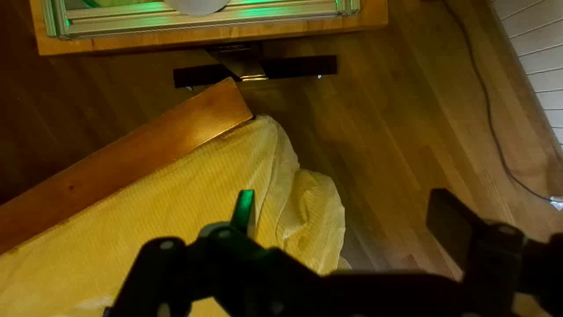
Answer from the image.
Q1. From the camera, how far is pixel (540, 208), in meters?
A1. Maybe 1.398 m.

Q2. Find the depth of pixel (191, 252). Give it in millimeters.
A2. I'd say 112 mm.

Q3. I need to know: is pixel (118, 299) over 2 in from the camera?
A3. yes

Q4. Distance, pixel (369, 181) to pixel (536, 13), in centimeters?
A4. That's roughly 80.2 cm.

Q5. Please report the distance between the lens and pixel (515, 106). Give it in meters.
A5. It's 1.315 m away.

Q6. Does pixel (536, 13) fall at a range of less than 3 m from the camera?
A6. yes

